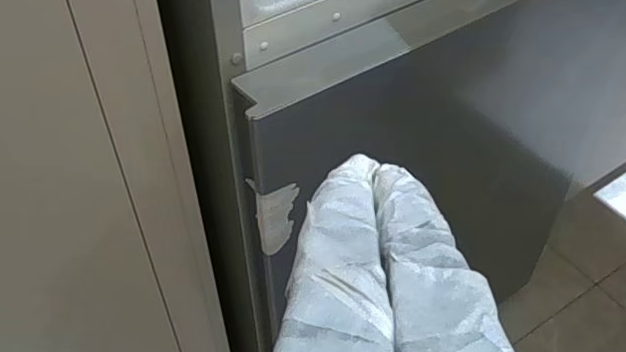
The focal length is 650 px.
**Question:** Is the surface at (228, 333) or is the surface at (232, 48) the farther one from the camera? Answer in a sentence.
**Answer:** Looking at the surface at (228, 333) and the surface at (232, 48), the one further back is the surface at (228, 333).

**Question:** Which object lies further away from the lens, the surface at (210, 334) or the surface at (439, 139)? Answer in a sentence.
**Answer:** Of the surface at (210, 334) and the surface at (439, 139), the more distant from the viewpoint is the surface at (210, 334).

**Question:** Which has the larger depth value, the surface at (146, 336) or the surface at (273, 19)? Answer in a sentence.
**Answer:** Comparing the surface at (146, 336) with the surface at (273, 19), the object at greater depth is the surface at (146, 336).

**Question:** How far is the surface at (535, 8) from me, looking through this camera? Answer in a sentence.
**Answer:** In this image, the depth of the surface at (535, 8) is roughly 28.7 in.

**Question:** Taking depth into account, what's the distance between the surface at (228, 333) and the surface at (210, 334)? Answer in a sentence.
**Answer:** As the crow flies, the surface at (228, 333) to the surface at (210, 334) is 3.1 in.

